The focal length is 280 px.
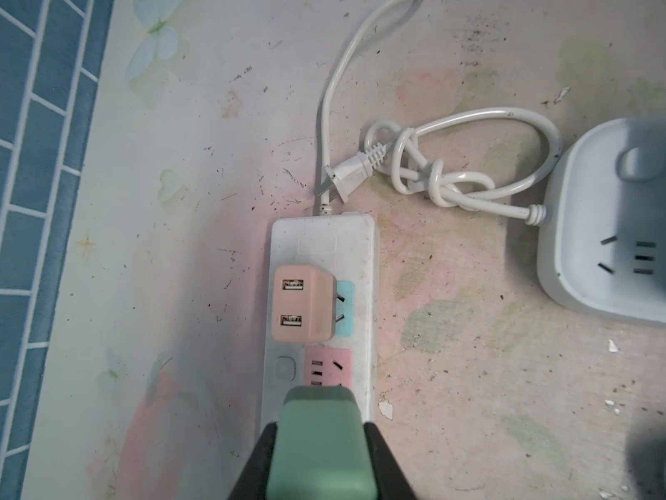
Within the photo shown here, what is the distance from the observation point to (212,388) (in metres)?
0.242

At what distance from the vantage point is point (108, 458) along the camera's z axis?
0.266 m

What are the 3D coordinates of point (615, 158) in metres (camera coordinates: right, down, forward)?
(0.151, -0.045, 0.161)

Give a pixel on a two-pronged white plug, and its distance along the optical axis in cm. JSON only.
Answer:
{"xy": [351, 175], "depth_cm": 21.3}

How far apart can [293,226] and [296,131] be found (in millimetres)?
98

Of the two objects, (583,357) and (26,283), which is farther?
(26,283)

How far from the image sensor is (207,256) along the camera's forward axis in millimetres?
265

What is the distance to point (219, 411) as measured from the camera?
0.774 ft

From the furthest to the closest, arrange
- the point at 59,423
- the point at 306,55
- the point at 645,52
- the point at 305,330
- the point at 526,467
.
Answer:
the point at 59,423 > the point at 306,55 > the point at 645,52 > the point at 526,467 > the point at 305,330

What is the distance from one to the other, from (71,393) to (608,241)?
19.32 inches

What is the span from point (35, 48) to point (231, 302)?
0.354m

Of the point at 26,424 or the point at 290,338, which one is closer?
the point at 290,338

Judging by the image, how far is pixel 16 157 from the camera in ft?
0.981

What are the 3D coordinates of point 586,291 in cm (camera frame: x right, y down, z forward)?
(13.4, 2.1, 15.4)

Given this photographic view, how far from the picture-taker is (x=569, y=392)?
170 millimetres

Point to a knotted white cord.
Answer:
(462, 177)

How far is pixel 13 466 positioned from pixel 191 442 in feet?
0.868

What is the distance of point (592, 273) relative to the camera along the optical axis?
155mm

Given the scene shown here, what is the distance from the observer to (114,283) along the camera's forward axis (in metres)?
0.298
